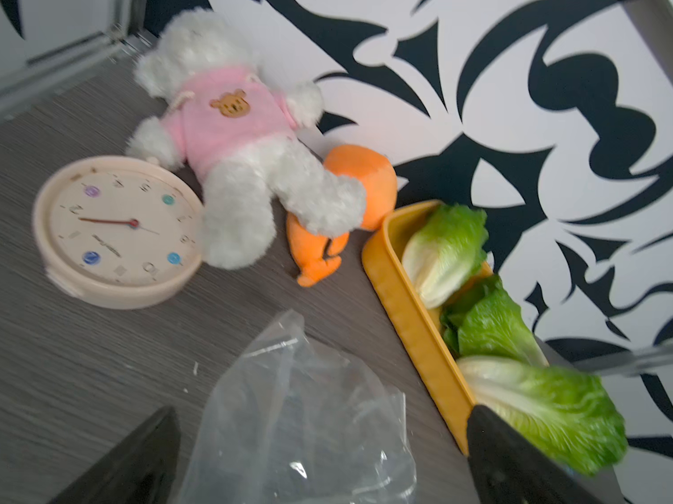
Expressed in the hand's own frame, the displacement to the orange plush toy is 48mm to the right, 16mm up and 320mm forward.
To center on the round clock, the arm must translate left.
The forward offset of the round clock from the gripper's fingertips along the gripper's axis is 170mm.
